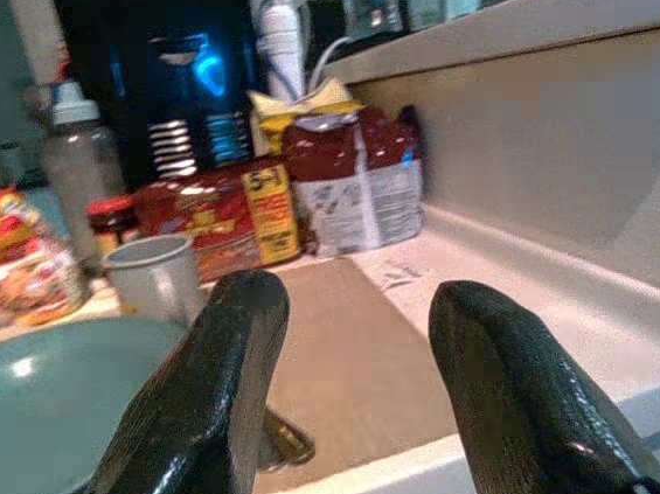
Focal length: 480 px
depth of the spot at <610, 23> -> approx. 30.4 cm
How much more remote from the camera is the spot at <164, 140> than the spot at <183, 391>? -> approx. 59.3 cm
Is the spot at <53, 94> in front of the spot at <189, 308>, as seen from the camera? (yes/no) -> no
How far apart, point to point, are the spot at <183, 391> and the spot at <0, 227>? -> approx. 52.1 cm
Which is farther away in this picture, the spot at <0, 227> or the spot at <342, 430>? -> the spot at <0, 227>
